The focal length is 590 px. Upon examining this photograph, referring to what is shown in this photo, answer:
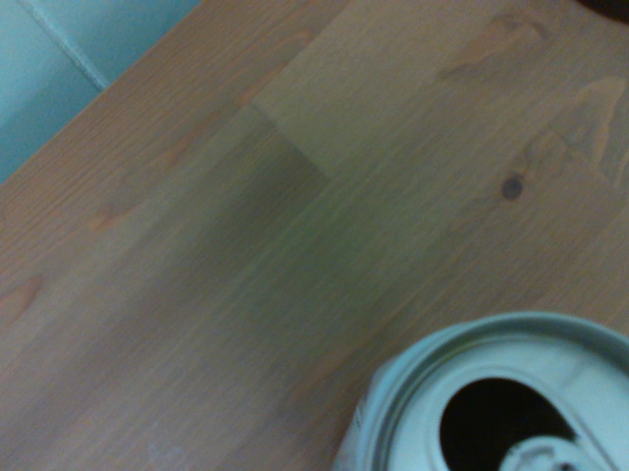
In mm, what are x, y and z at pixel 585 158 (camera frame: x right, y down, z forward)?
(115, -31, 257)

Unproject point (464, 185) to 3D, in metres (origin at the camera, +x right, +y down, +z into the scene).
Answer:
(0.063, -0.019, 0.253)

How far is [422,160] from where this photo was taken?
0.836 ft

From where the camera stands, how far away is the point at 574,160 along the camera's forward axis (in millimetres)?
257

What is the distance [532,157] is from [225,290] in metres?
0.142

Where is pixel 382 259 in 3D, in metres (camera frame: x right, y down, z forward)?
(0.028, 0.012, 0.249)

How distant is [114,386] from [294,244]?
9.1cm

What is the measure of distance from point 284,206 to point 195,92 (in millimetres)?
63

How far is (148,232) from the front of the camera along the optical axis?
25.0 centimetres

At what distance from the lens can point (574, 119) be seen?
259 millimetres

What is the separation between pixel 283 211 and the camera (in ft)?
0.825

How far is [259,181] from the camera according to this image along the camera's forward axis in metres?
0.254

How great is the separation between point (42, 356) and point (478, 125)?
20.4cm

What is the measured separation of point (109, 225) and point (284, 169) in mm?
77

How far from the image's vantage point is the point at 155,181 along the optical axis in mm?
253

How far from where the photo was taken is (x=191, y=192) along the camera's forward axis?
9.94 inches

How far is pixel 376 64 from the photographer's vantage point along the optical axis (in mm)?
261

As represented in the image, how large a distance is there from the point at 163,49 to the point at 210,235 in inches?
3.35
